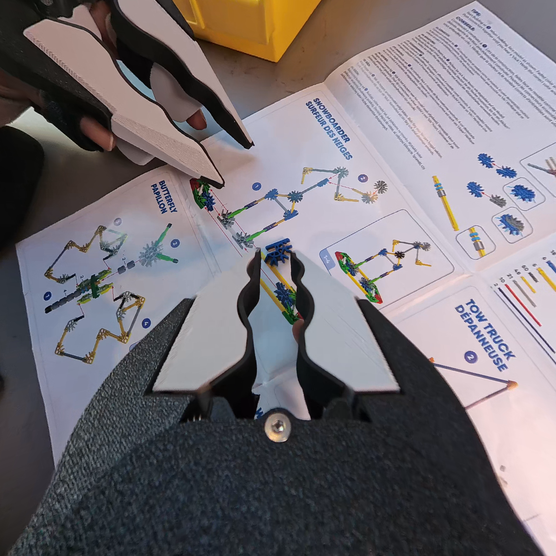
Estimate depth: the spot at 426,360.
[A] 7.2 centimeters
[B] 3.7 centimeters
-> A
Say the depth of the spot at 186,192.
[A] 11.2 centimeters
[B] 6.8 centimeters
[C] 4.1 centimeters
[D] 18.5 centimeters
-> D
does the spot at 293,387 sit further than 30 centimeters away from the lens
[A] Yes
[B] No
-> B
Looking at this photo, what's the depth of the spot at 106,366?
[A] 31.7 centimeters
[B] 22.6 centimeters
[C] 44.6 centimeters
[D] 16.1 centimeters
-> D
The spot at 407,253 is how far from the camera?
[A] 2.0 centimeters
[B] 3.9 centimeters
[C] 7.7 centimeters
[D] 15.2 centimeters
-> D
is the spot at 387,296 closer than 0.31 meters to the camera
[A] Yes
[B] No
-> A
